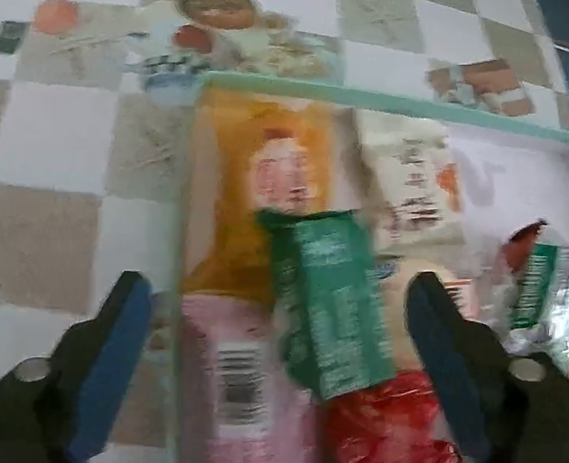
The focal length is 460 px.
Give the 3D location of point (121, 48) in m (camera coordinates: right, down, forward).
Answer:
(-0.096, -0.104, 0.241)

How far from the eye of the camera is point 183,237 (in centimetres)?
19.8

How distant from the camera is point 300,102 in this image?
0.226 metres

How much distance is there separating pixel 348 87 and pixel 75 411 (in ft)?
0.702

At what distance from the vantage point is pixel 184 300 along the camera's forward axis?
192mm

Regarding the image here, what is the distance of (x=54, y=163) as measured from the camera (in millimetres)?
216

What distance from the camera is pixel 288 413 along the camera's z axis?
180mm

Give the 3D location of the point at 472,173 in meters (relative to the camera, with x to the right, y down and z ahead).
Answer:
(0.124, -0.035, 0.282)

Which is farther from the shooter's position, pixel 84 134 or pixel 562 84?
pixel 562 84

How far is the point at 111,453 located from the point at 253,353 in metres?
0.091

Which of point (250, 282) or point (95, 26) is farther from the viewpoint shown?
point (95, 26)

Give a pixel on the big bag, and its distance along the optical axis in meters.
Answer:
[382,455], 0.173 meters

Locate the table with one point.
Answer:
(39, 111)

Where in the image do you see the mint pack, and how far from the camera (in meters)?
(334, 305), 0.170 meters

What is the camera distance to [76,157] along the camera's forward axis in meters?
0.220

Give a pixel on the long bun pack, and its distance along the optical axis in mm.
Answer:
(271, 186), 195 mm

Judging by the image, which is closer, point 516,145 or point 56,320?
point 56,320

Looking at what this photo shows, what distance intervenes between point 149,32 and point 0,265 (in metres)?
0.160

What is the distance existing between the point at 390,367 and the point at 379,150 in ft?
0.403

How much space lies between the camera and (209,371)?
0.588ft

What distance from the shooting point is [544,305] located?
0.686 ft
